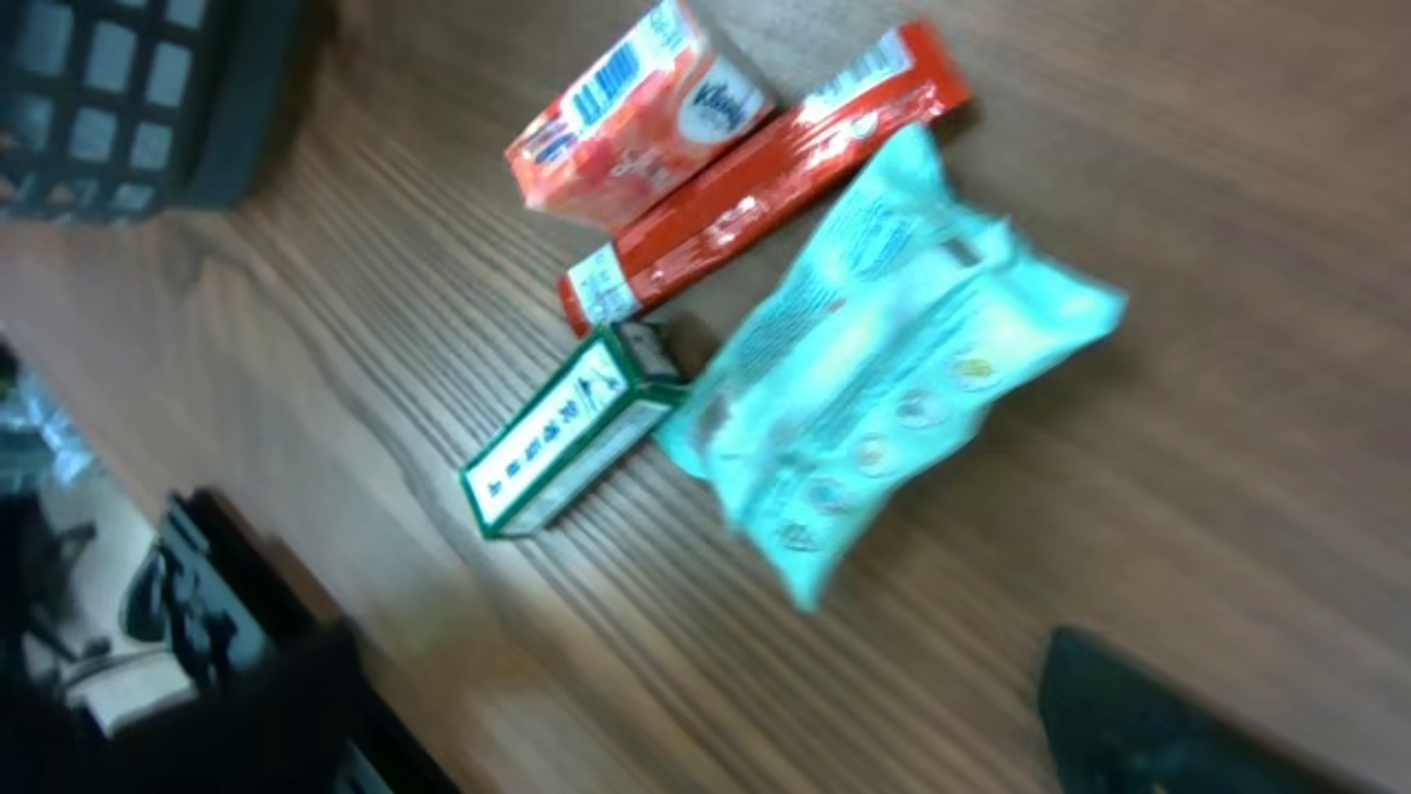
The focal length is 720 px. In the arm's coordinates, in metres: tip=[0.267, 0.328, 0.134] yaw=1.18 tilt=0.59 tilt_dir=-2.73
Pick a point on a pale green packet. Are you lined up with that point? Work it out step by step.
Pale green packet: at (918, 316)
Spot straight below the gripper: (901, 495)
Error right in the picture ≈ 0.011 m
Error up in the picture ≈ 0.053 m
Picture right, in the arm's axes = (cos(yaw), sin(yaw)) = (cos(1.18), sin(1.18)) = (0.381, 0.925)
Picture up, in the arm's axes = (-sin(yaw), cos(yaw)) = (-0.925, 0.381)
Move = error right · picture right + error up · picture up = 0.011 · (0.381, 0.925) + 0.053 · (-0.925, 0.381) = (-0.045, 0.030) m
Goal = tip + move = (0.267, 0.328) + (-0.045, 0.030) = (0.222, 0.358) m
Distance to move = √((-0.045)² + 0.030²) = 0.054 m
Lined up (within 0.02 m)? 0.054 ≥ 0.02, so no
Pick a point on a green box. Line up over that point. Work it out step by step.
Green box: at (614, 389)
Spot straight below the gripper: (901, 495)
Error right in the picture ≈ -0.089 m
Error up in the picture ≈ 0.033 m
Picture right, in the arm's axes = (cos(yaw), sin(yaw)) = (cos(1.18), sin(1.18)) = (0.381, 0.925)
Picture up, in the arm's axes = (-sin(yaw), cos(yaw)) = (-0.925, 0.381)
Move = error right · picture right + error up · picture up = -0.089 · (0.381, 0.925) + 0.033 · (-0.925, 0.381) = (-0.064, -0.070) m
Goal = tip + move = (0.267, 0.328) + (-0.064, -0.070) = (0.203, 0.258) m
Distance to move = √((-0.064)² + (-0.070)²) = 0.095 m
Lined up before the move (within 0.02 m)? 0.095 ≥ 0.02, so no
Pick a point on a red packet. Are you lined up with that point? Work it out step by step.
Red packet: at (898, 87)
Spot straight below the gripper: (901, 495)
Error right in the picture ≈ 0.000 m
Error up in the picture ≈ 0.124 m
Picture right, in the arm's axes = (cos(yaw), sin(yaw)) = (cos(1.18), sin(1.18)) = (0.381, 0.925)
Picture up, in the arm's axes = (-sin(yaw), cos(yaw)) = (-0.925, 0.381)
Move = error right · picture right + error up · picture up = 0.000 · (0.381, 0.925) + 0.124 · (-0.925, 0.381) = (-0.115, 0.047) m
Goal = tip + move = (0.267, 0.328) + (-0.115, 0.047) = (0.152, 0.375) m
Distance to move = √((-0.115)² + 0.047²) = 0.124 m
Lined up (within 0.02 m)? 0.124 ≥ 0.02, so no
